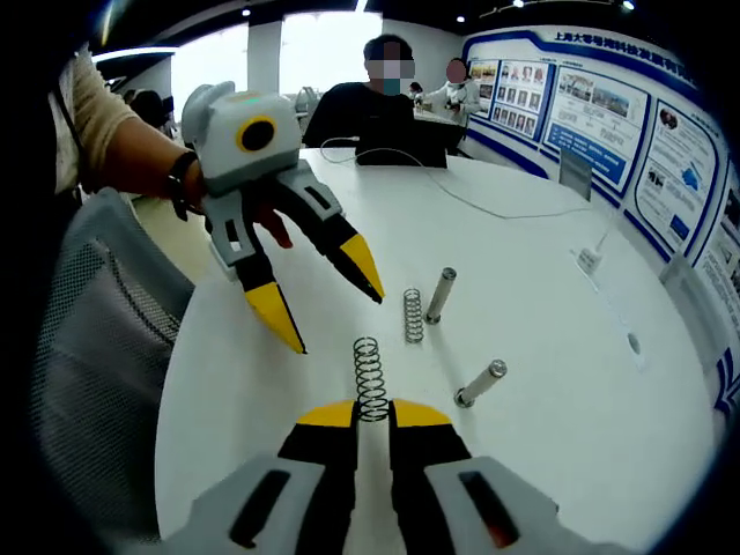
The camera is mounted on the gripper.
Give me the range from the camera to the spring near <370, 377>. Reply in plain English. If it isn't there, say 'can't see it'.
Measured from the camera, the spring near <370, 377> is 17.8 cm away.
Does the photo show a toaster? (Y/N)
N
